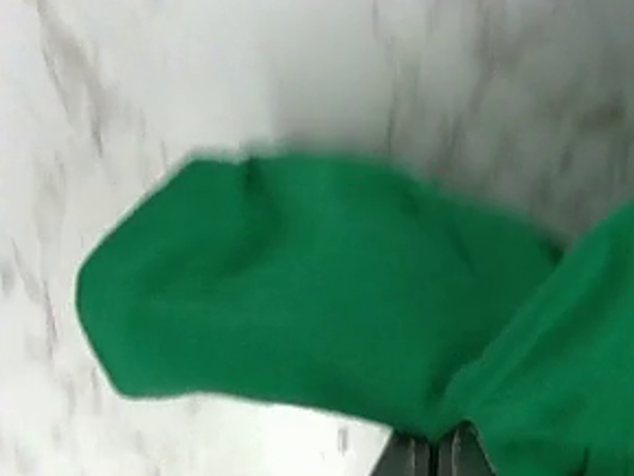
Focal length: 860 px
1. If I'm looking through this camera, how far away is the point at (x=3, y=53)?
approximately 38.2 cm
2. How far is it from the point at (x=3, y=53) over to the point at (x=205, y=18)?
approximately 8.4 cm
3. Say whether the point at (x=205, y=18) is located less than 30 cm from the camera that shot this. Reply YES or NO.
NO
